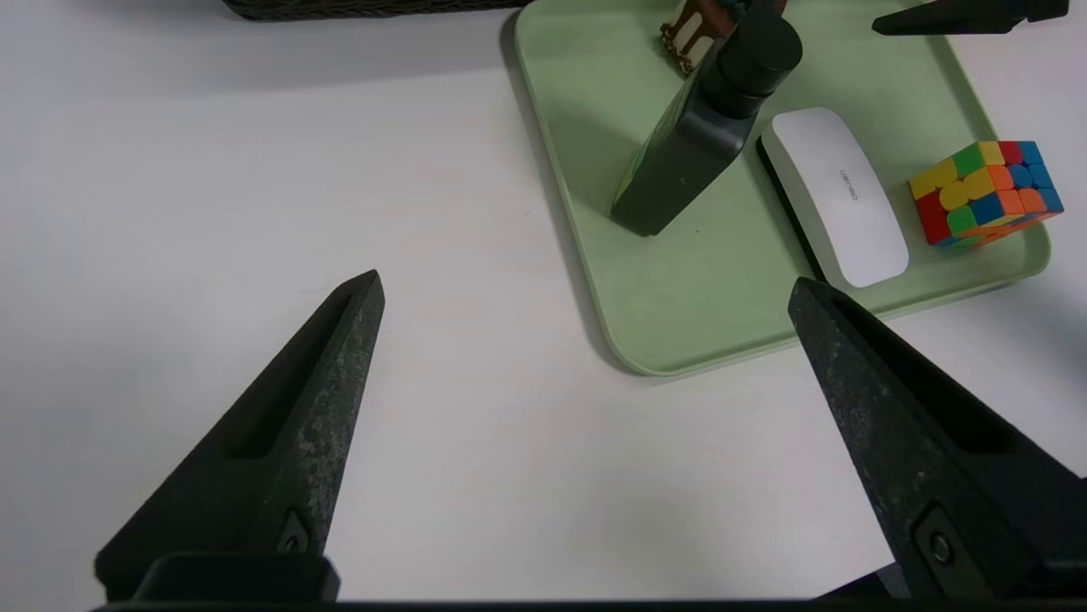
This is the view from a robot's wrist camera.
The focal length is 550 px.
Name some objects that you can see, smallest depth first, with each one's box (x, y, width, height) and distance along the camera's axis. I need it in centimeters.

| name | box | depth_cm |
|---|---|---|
| black bottle | [611, 2, 192, 233] | 25.5 |
| green tray | [516, 0, 534, 376] | 35.0 |
| colorful puzzle cube | [910, 141, 154, 105] | 36.2 |

